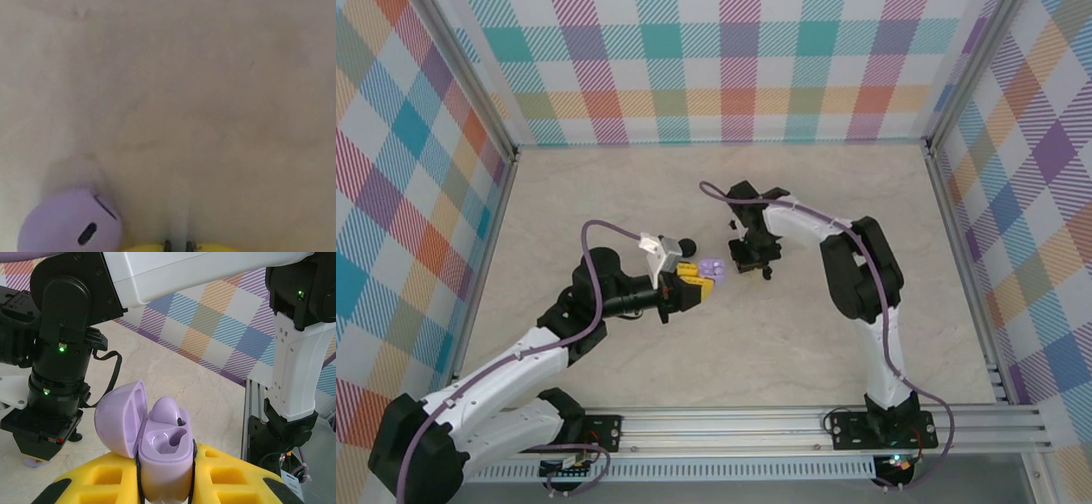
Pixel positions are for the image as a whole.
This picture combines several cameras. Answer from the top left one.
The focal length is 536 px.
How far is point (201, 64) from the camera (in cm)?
7.8
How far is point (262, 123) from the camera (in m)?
0.080
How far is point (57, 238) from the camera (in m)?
0.086
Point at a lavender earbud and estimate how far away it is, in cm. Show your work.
Location: (68, 234)
Endpoints: (18, 250), (114, 211)
Apparent size = √((114 − 18)² + (250 − 211)²) = 104 px
Physical size ≈ 1.7 cm
Distance from the camera = focal length × physical size ÷ apparent size = 536 × 1.7 ÷ 104 = 8.8 cm
